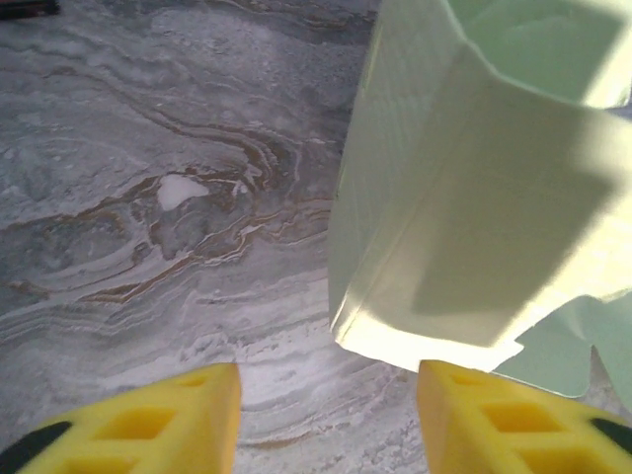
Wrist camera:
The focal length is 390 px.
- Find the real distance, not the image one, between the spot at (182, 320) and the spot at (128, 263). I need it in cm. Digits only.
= 3.3
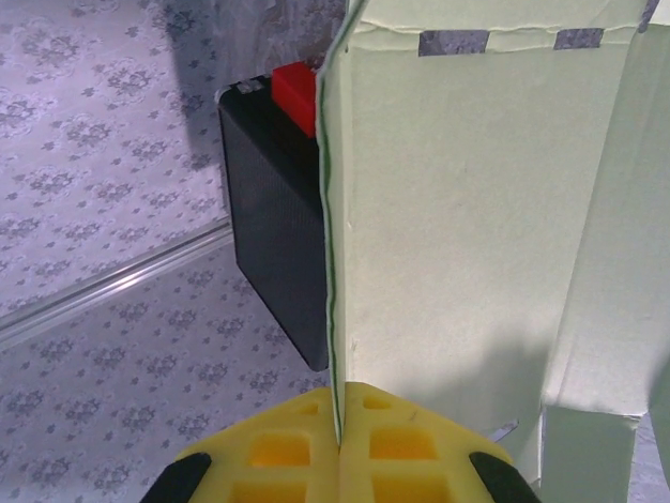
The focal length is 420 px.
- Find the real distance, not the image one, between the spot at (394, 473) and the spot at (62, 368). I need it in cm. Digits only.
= 79.1
